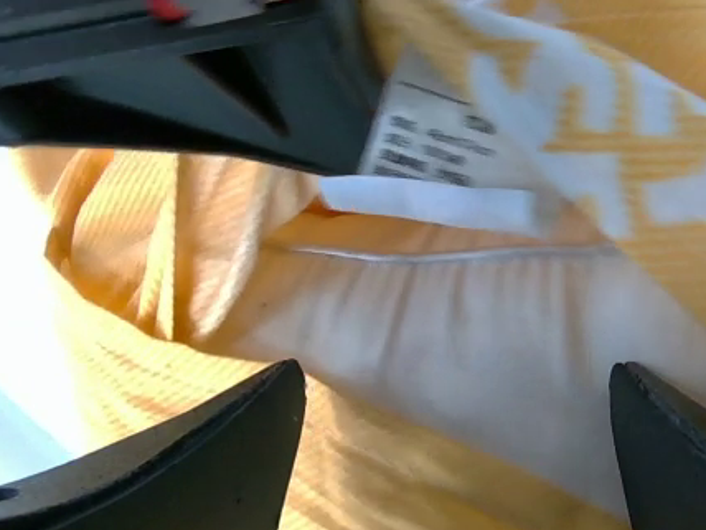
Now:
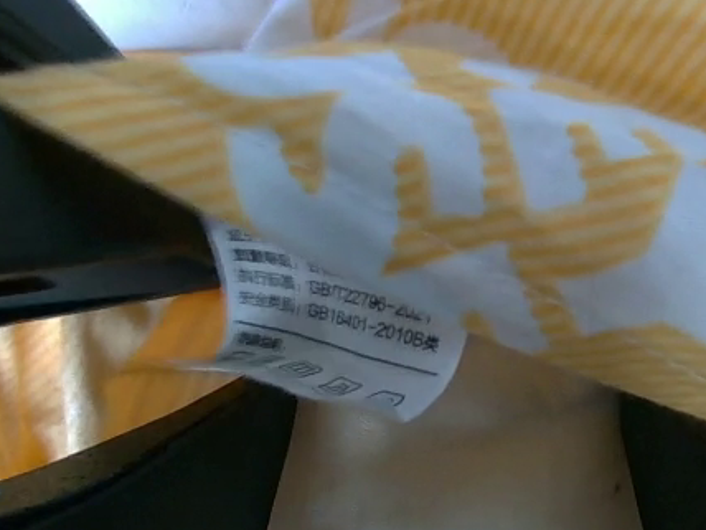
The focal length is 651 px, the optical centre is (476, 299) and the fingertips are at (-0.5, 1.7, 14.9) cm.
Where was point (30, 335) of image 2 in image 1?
[226, 175]
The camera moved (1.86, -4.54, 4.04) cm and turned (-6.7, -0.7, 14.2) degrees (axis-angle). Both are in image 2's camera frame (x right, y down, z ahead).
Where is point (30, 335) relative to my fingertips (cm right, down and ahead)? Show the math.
Same point in image 1: (226, 175)
Lens distortion: small
Corrected for the turn = (226, 175) rotated by (6.7, 0.7, -14.2) degrees = (197, 162)
Disparity in y = 162 - 335 = -173 px
Pixels from centre = 162 - 299 = -137 px
Depth = (focal length * move down - pixels from centre * move ahead) / disparity = (651 * (-4.54) - (-137) * 4.04) / (-173) = (-2955.54 - (-553.48)) / (-173) = -2402.06 / (-173) = 13.9 cm
Right of the camera = (x - centre x) * depth / focal length = (30 - 476) * 13.9 / 651 = -9.5 cm
Down from the camera = (y - centre y) * depth / focal length = (335 - 299) * 13.9 / 651 = 0.8 cm
From the fingertips = (right, down, depth) - fingertips = (-9.5, 0.8, 13.9) - (-0.5, 1.7, 14.9) = (-9.0, -0.9, -1.0) cm
Would closing now pinch that exact spot? no
